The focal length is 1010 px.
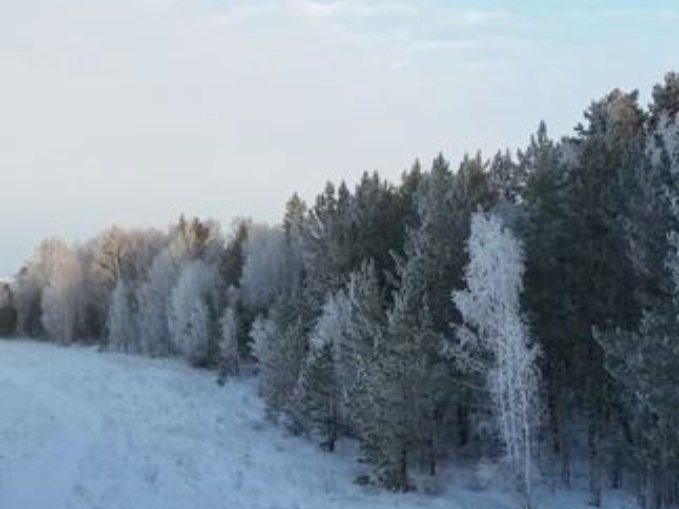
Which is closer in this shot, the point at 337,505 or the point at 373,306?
the point at 337,505

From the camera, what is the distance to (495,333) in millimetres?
37833

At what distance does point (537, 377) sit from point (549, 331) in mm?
5345

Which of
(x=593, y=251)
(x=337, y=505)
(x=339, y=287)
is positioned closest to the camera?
(x=337, y=505)

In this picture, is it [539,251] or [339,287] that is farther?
[339,287]

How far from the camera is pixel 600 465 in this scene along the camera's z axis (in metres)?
43.7

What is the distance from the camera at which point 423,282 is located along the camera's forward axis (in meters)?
43.4

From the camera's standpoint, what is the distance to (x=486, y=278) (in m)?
37.5

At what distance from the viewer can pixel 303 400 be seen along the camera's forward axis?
4809 centimetres

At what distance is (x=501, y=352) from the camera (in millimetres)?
36932

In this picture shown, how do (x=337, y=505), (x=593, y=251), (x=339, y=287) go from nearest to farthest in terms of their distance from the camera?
(x=337, y=505), (x=593, y=251), (x=339, y=287)

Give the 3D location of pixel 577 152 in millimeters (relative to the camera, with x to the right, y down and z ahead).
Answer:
(10887, -4655, 46734)

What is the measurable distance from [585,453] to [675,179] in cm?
1663

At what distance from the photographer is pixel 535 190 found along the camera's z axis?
4455 centimetres

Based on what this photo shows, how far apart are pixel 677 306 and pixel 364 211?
77.2 ft

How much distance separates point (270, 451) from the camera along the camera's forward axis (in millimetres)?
45257

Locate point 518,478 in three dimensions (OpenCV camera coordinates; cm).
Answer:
(683, 855, 3845)

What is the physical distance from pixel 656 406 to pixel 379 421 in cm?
1066

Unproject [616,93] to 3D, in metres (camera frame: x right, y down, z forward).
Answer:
(14.66, -8.47, 54.00)

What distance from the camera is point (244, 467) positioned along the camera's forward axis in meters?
40.9

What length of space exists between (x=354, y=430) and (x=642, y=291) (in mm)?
17106

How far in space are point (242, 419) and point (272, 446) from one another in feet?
27.1

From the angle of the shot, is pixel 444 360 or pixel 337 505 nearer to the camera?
pixel 337 505
